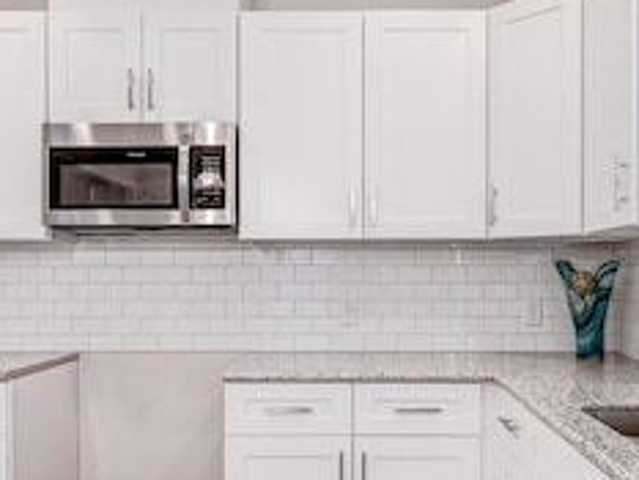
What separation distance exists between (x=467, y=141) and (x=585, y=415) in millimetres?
1431

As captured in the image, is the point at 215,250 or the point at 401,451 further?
the point at 215,250

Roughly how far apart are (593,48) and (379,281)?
1.34 metres

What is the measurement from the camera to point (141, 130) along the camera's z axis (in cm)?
308

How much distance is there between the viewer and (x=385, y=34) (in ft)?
10.1

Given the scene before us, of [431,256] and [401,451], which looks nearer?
[401,451]

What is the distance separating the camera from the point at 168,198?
9.96ft

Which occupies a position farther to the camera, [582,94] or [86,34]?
[86,34]

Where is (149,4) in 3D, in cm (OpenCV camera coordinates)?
(-67, -94, 317)

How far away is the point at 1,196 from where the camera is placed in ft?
10.4

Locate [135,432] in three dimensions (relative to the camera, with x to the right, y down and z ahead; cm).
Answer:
(-81, 87, 344)

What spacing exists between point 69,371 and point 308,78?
163 cm

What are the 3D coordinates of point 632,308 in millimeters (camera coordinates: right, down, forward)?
(1293, 286, 3065)

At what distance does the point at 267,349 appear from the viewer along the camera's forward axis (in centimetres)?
342

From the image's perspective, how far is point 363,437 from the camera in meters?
2.72

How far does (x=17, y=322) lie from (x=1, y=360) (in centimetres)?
38

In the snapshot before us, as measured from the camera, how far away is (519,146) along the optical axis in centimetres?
292

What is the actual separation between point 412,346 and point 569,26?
1.47m

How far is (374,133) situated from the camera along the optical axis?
3.06 metres

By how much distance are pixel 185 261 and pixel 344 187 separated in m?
0.86

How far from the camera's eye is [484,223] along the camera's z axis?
118 inches
